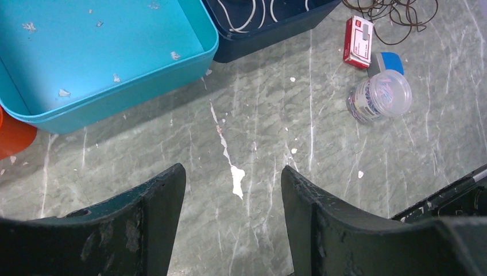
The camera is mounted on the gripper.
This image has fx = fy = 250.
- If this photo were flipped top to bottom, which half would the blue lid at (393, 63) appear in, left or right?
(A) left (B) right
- B
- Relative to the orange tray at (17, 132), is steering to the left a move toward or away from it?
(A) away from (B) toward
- B
